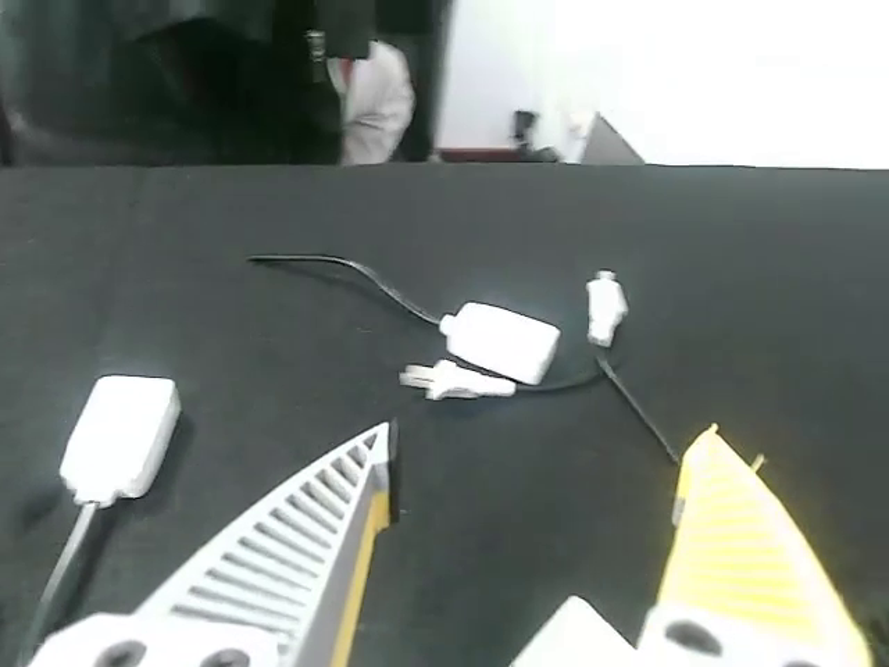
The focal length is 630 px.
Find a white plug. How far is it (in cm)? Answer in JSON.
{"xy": [609, 306], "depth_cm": 35.1}
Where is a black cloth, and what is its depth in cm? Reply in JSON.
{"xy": [754, 271], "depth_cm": 41.5}
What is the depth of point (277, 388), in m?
0.303
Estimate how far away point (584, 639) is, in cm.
22.5
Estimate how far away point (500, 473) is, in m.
0.281
